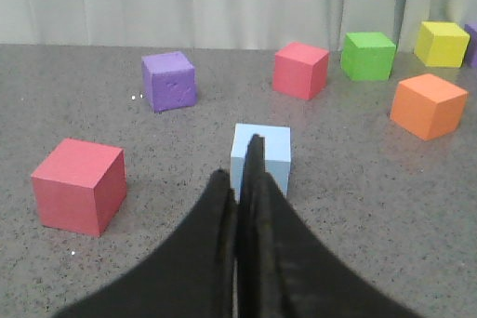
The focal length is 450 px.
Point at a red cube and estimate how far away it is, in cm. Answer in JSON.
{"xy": [79, 183], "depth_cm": 39.9}
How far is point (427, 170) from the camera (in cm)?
53.3
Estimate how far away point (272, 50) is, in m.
0.82
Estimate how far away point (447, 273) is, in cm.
40.7
